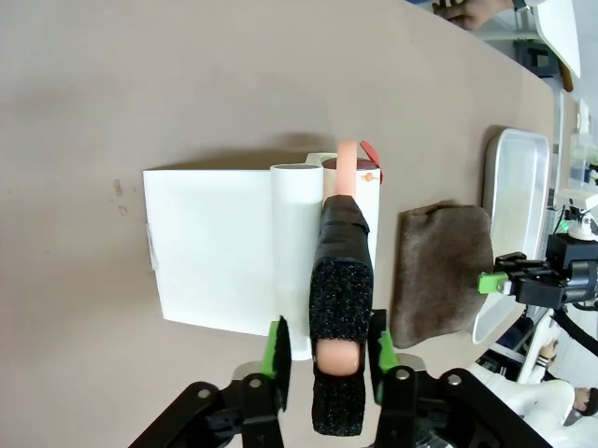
| lens-to-point at (77,207) distance | 17 cm. |
| lens-to-point at (352,243) distance | 12 cm. |
| lens-to-point at (357,51) distance | 26 cm. |
| lens-to-point at (221,251) distance | 19 cm. |
| lens-to-point at (390,170) distance | 32 cm. |
| lens-to-point at (567,187) distance | 150 cm. |
